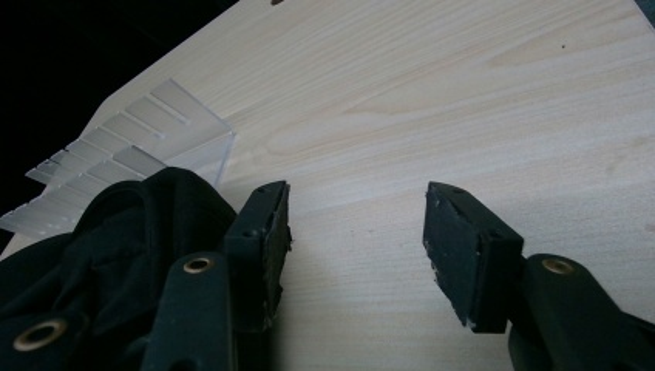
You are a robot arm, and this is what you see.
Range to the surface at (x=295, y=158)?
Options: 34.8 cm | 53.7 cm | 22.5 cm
22.5 cm
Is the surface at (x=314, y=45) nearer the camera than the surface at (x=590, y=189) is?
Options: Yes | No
No
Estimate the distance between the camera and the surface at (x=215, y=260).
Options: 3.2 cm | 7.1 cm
7.1 cm
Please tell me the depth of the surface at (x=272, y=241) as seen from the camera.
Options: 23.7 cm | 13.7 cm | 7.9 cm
7.9 cm
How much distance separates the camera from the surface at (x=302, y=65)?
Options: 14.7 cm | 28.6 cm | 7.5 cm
28.6 cm
